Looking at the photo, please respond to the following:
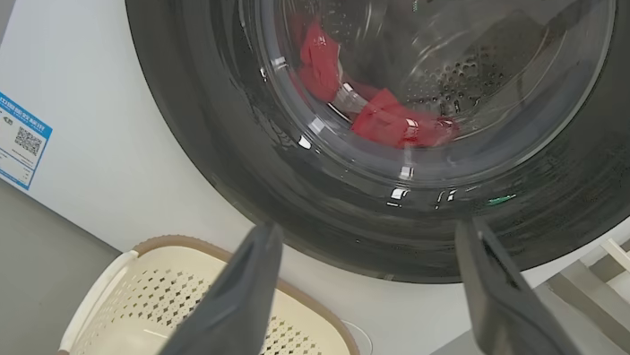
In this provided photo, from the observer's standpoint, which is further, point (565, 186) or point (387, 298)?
point (387, 298)

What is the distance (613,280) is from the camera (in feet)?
4.14

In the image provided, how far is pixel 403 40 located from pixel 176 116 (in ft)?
0.71

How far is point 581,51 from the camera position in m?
0.34

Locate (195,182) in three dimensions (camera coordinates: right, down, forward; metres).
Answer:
(-0.121, 0.005, 0.476)

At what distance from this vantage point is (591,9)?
1.036 ft

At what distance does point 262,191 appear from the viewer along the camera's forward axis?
0.41 metres

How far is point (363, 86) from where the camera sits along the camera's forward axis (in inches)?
17.51

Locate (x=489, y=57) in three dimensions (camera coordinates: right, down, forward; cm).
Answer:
(16.0, -11.0, 38.2)

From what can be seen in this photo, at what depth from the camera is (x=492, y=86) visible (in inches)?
15.58

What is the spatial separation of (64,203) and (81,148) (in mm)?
90

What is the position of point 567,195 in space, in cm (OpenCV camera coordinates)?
(21.6, 1.7, 35.1)

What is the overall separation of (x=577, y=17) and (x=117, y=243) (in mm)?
541

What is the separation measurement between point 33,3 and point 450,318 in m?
0.53

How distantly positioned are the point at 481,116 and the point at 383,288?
22.6 centimetres

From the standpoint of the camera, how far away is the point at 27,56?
434 mm

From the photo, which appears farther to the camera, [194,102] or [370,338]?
[370,338]

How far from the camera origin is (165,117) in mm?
401

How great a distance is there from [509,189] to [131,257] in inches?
13.97

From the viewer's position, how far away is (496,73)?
387 millimetres

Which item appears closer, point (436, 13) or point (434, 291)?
point (436, 13)
